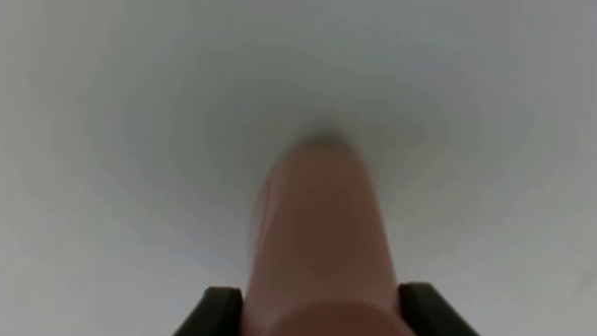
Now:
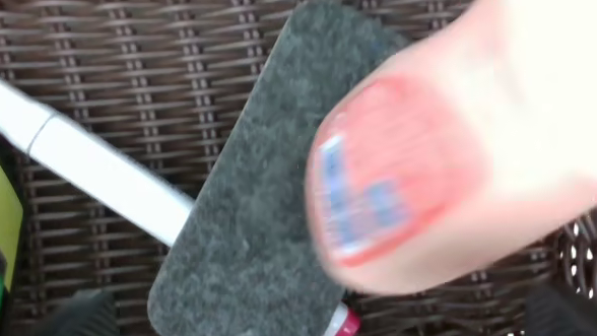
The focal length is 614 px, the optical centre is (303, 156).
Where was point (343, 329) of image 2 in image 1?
out of view
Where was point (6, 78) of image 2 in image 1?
out of view
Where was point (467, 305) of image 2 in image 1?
out of view
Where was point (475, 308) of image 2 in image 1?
out of view
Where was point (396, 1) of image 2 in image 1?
out of view
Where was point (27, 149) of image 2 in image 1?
out of view
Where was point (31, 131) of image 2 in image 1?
out of view
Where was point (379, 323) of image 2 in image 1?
out of view
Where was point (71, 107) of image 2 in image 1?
out of view
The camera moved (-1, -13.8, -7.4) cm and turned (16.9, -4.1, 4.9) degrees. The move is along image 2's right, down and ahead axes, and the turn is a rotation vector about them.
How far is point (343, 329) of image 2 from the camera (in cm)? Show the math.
Match in image 1: out of view, so can't triangulate
Depth ≈ 19.1 cm
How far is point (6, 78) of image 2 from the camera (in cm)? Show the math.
Match in image 1: out of view, so can't triangulate
Depth ≈ 20.5 cm
